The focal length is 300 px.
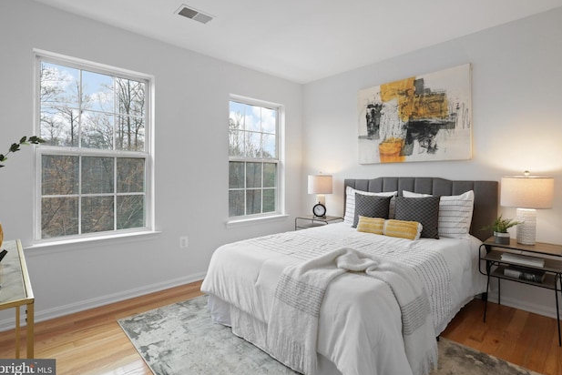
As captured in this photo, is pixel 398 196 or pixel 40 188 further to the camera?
pixel 398 196

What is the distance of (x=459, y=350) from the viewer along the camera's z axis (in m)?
2.09

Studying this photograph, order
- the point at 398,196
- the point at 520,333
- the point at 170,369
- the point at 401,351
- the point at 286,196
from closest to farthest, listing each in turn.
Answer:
the point at 401,351 → the point at 170,369 → the point at 520,333 → the point at 398,196 → the point at 286,196

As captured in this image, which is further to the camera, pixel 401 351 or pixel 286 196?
pixel 286 196

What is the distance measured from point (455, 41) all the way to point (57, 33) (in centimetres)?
387

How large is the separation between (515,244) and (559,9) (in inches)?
82.1

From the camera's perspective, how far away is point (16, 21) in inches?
96.0

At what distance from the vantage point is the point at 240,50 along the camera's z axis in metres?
3.49

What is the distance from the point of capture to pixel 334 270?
1795 mm

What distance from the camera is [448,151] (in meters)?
3.19

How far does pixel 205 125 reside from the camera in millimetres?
3627

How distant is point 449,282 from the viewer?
2.22 meters

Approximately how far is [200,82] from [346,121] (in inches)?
79.2

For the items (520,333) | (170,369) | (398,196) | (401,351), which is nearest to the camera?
(401,351)

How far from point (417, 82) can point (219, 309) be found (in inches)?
126

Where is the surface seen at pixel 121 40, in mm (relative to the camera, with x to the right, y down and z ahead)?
(-1591, -1469, 2976)

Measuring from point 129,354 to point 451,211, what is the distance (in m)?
2.96

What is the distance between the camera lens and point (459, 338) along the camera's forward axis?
2.27m

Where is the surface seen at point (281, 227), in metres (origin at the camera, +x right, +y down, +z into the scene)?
(0.00, 0.60, 4.55)

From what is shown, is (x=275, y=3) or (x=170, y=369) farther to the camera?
(x=275, y=3)

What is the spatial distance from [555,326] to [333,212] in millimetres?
2585

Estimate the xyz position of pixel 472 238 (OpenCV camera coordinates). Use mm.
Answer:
(1816, 488, 2811)

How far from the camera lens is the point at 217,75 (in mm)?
3726
